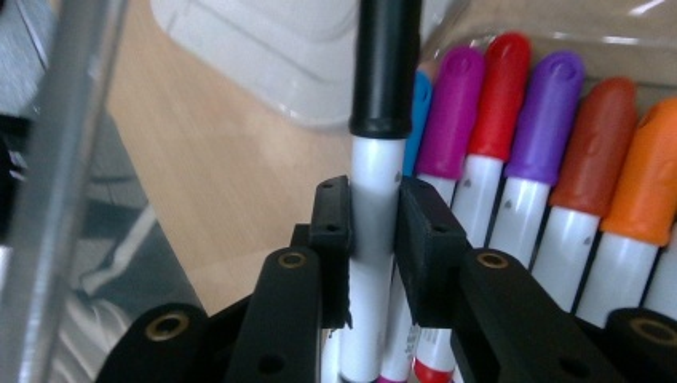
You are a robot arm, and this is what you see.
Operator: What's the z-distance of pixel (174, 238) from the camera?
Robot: 202mm.
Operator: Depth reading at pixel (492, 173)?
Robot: 125mm.
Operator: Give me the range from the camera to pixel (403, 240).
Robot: 91mm.
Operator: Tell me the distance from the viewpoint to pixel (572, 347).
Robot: 49mm.
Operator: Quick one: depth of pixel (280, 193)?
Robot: 179mm.
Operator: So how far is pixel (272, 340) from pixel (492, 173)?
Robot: 104mm.
